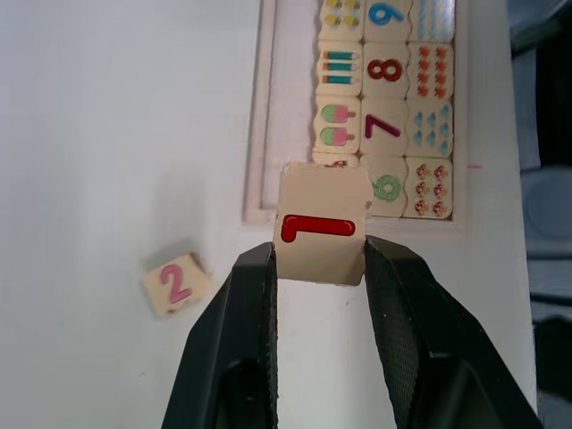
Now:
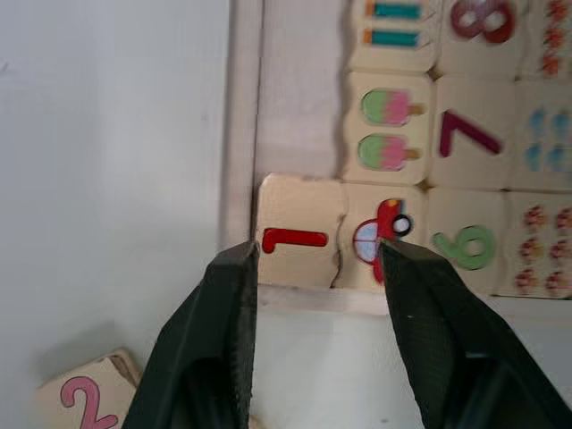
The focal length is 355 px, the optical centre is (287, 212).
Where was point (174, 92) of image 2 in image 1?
[225, 109]
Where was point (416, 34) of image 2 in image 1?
[350, 77]
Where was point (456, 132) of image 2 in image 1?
[373, 126]
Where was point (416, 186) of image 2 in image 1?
[353, 154]
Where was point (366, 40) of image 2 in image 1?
[324, 81]
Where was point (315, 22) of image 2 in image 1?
[297, 73]
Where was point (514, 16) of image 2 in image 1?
[401, 68]
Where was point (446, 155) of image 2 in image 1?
[369, 137]
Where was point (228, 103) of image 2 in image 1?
[253, 113]
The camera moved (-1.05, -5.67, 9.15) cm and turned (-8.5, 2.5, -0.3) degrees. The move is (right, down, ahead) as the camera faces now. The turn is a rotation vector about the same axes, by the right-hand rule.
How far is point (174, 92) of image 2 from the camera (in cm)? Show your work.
In image 1: (225, 109)
Lens distortion: small
With the camera's turn undone = (225, 109) rotated by (8.5, -2.5, 0.3) degrees = (206, 47)
Parallax in y = 47 - 92 = -45 px
Pixels from centre = 47 - 212 = -165 px
Depth = (focal length × move down - pixels from centre × move ahead) / parallax = (355 × (-5.67) - (-165) × 9.15) / (-45) = (-2012.85 - (-1509.75)) / (-45) = -503.1 / (-45) = 11.2 cm
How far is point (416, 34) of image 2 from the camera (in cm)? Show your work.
In image 1: (350, 77)
Lens distortion: small
With the camera's turn undone = (350, 77) rotated by (8.5, -2.5, 0.3) degrees = (339, 14)
Parallax in x = 339 - 416 = -77 px
Pixels from centre = 339 - 287 = 52 px
Depth = (focal length × move right - pixels from centre × move ahead) / parallax = (355 × (-1.05) - 52 × 9.15) / (-77) = (-372.75 - 475.8) / (-77) = -848.55 / (-77) = 11.0 cm
